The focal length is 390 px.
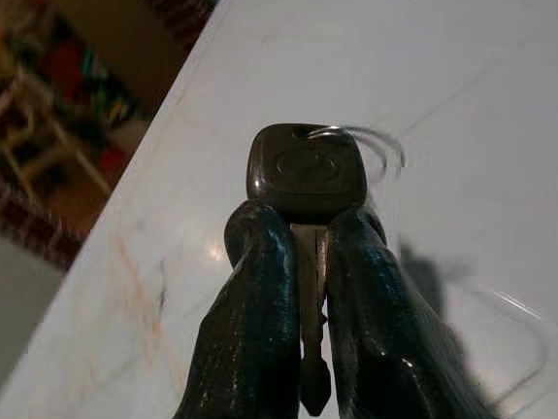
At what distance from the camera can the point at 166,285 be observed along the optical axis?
0.706ft

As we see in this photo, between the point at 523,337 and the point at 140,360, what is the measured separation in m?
0.165

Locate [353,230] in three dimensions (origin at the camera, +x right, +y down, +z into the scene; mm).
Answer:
(17, 5, 89)

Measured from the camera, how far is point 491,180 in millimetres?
148

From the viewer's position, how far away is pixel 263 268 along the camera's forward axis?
72mm

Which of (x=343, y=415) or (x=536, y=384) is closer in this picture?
(x=343, y=415)

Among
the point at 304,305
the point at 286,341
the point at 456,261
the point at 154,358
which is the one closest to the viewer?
the point at 286,341

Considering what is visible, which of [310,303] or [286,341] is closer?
[286,341]

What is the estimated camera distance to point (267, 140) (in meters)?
0.115

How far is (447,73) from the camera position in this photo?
0.197 metres

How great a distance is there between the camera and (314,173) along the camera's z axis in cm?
10.6

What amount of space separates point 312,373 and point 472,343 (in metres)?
0.066

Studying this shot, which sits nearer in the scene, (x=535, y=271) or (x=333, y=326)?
(x=333, y=326)

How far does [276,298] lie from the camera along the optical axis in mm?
66

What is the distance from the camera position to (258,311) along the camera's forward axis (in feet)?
0.208

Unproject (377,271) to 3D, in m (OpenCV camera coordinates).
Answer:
(0.018, 0.011, 0.070)

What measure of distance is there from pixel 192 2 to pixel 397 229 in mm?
1132

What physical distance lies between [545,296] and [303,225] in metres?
0.077

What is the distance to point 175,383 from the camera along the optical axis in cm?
17.0

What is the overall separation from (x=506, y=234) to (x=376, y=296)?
0.297ft

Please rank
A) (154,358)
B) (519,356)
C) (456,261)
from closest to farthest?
(519,356) < (456,261) < (154,358)

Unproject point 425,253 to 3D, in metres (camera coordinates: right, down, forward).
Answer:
(0.054, 0.016, 0.145)

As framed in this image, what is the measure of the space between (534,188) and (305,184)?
8.9cm
